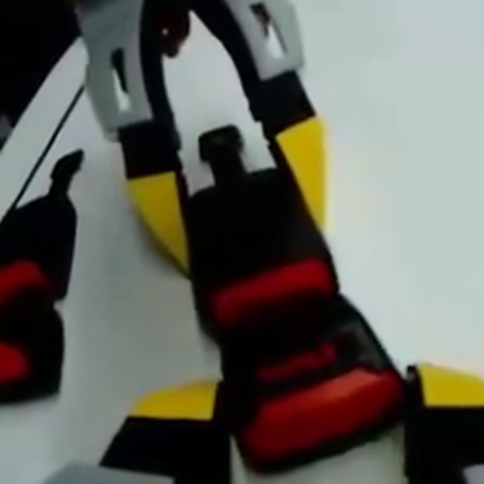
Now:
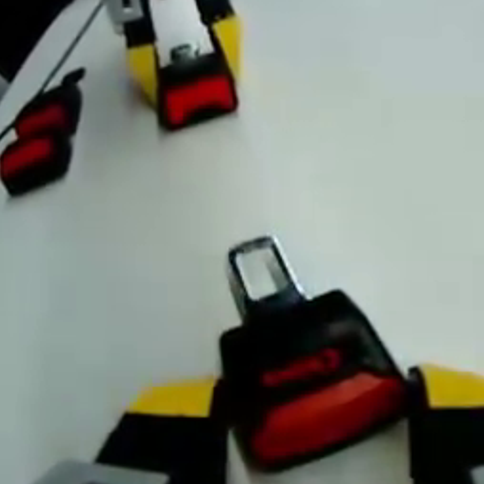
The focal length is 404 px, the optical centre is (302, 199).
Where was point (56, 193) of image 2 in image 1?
[47, 417]
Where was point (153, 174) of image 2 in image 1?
hidden
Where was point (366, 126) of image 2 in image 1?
out of view
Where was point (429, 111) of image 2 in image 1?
out of view
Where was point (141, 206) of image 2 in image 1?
out of view
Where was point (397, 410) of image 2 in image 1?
on the gripper
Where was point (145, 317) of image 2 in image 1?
out of view
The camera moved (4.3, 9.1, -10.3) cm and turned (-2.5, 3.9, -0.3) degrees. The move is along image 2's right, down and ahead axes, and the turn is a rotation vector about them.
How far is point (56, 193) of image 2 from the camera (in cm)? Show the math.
Same point in image 1: (47, 417)
Lens distortion: too large to triangulate
Depth ≈ 22.8 cm
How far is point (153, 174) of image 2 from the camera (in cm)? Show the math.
Same point in image 1: hidden, so can't triangulate
Depth ≈ 22.8 cm
